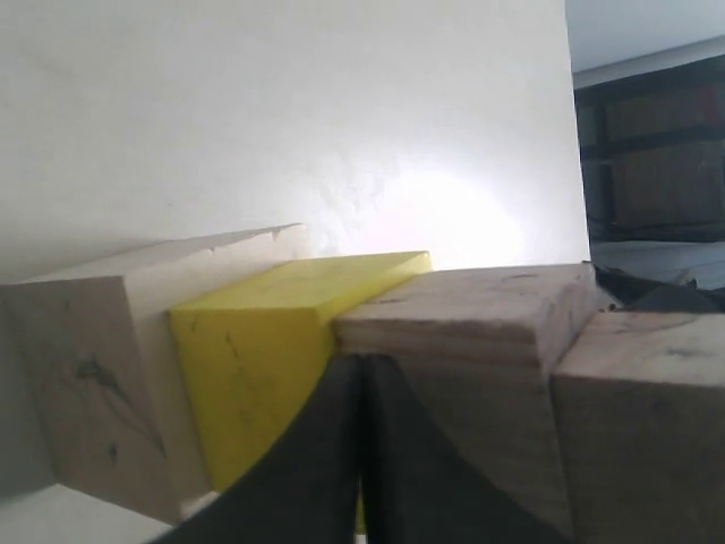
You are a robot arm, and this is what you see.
estimated depth of the spot at pixel (504, 127): 62.8cm
lens-to-spot at pixel (682, 134) distance: 245.1cm
more distant: the spot at pixel (273, 105) or the spot at pixel (662, 71): the spot at pixel (662, 71)
the spot at pixel (368, 303) camera depth: 14.3cm
the spot at pixel (404, 213) camera range: 43.8cm
depth of the spot at pixel (112, 177): 24.1cm
